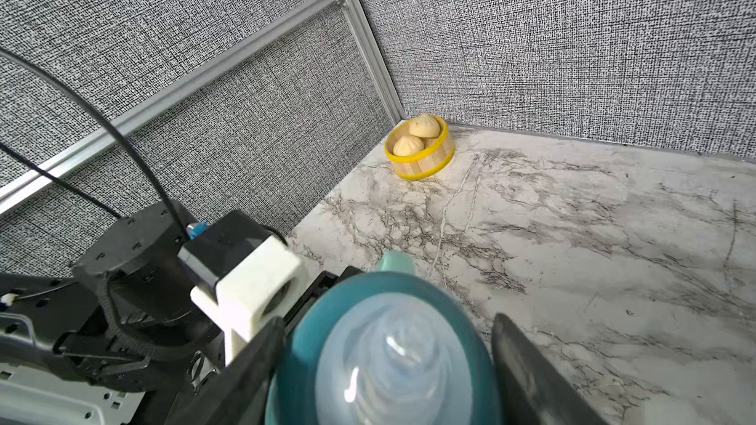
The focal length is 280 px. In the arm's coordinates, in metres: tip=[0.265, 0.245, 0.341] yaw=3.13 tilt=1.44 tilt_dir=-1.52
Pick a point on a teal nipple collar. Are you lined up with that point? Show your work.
Teal nipple collar: at (297, 365)
Going straight down, the gripper lands at: (391, 333)
Error right in the image ≈ -0.019 m
Error up in the image ≈ -0.014 m
Image right, in the arm's axes = (cos(yaw), sin(yaw)) = (cos(3.13), sin(3.13)) = (-1.000, 0.012)
Image up, in the arm's axes = (-sin(yaw), cos(yaw)) = (-0.012, -1.000)
Move = error right · image right + error up · image up = -0.019 · (-1.000, 0.012) + (-0.014) · (-0.012, -1.000) = (0.019, 0.014) m
New position = tip + move = (0.265, 0.245) + (0.019, 0.014) = (0.284, 0.259) m
Length of the move = √(0.019² + 0.014²) = 0.024 m
Lined up (within 0.02 m)? 0.024 ≥ 0.02, so no
